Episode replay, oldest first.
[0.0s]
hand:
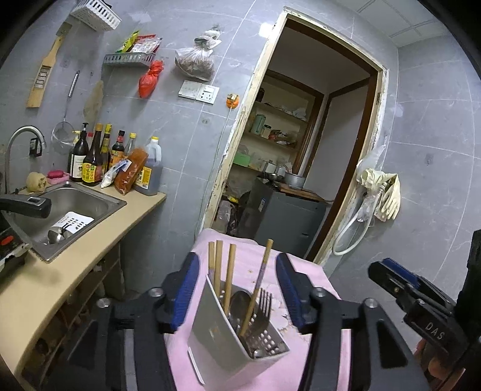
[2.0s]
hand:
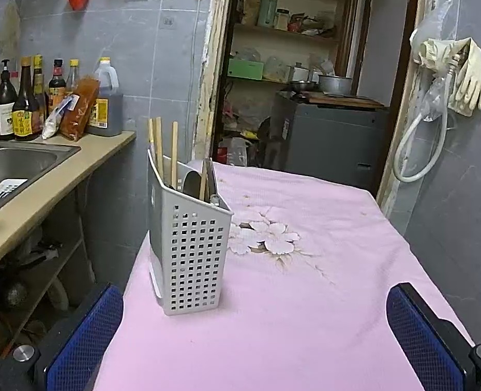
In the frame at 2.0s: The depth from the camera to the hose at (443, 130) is 87 cm.
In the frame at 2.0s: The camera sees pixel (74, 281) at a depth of 117 cm.
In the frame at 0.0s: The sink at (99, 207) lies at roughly 57 cm from the camera.
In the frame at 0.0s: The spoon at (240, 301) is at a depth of 23 cm.
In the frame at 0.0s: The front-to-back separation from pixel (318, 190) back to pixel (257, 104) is 30 cm.
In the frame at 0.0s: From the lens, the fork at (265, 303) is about 21 cm away.
